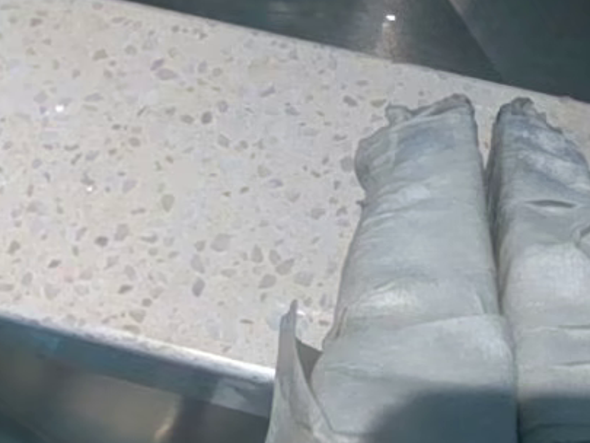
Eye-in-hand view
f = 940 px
Question: Report the depth value at the spot at (162,123). Report lengths in inches.
Answer: 10.9 in

Question: Find the distance between the spot at (54,31) and the camera. Report lengths in inches.
Answer: 11.6 in

Question: Given the spot at (267,18) and the spot at (79,25), return the one farther from the camera.
Answer: The spot at (267,18)

Question: the spot at (56,156) further than 5 in from cam
Answer: Yes

Question: Quick one: depth of the spot at (63,15)? Report lengths in inches.
Answer: 11.6 in

Question: Estimate the camera's range to the spot at (226,59). Report lengths in inches.
Answer: 11.2 in

